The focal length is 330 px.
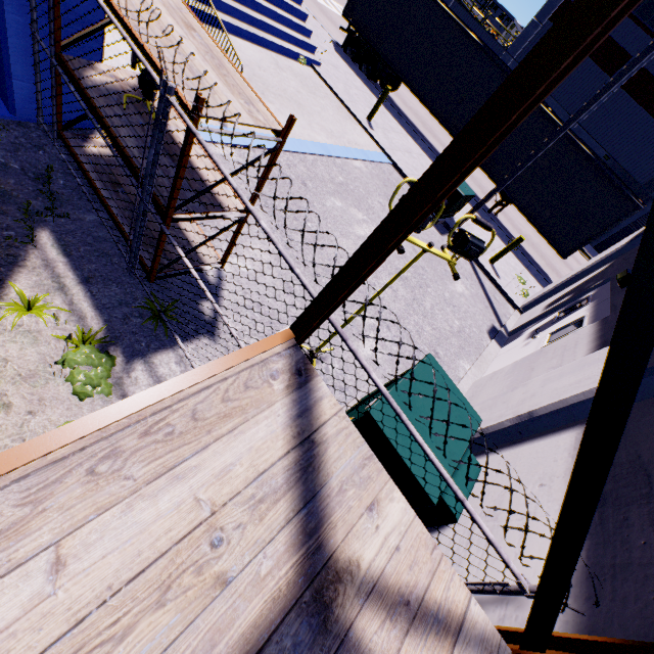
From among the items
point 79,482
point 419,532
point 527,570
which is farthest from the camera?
point 527,570

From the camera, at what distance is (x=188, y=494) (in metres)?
1.12

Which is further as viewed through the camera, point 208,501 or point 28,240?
point 28,240

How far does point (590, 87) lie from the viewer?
85.1ft

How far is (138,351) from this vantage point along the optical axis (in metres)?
3.48

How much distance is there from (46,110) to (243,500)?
5719mm

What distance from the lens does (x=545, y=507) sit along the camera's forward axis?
7.58 ft

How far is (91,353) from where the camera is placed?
9.89 ft

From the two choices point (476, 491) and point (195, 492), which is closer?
point (195, 492)

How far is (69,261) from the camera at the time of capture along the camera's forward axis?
360 centimetres

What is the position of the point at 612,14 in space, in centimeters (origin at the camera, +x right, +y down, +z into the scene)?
(64, -70, 73)

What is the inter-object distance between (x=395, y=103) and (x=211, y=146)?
15452mm

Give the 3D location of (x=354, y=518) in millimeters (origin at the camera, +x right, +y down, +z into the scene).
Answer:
(115, 815, 1392)

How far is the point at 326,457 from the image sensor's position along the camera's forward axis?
1.47 metres

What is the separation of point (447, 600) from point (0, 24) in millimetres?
6254

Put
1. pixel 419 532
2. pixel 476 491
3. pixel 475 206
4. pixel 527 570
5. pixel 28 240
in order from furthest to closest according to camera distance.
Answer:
1. pixel 475 206
2. pixel 28 240
3. pixel 476 491
4. pixel 527 570
5. pixel 419 532

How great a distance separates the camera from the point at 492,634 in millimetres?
1454

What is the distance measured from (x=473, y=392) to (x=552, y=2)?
36.4 meters

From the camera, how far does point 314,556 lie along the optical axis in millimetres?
1229

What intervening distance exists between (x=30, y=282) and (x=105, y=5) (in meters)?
2.53

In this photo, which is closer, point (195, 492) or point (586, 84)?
point (195, 492)

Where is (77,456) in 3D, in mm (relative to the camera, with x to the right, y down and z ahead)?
(-774, 400, 1013)

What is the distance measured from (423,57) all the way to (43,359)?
1766 centimetres
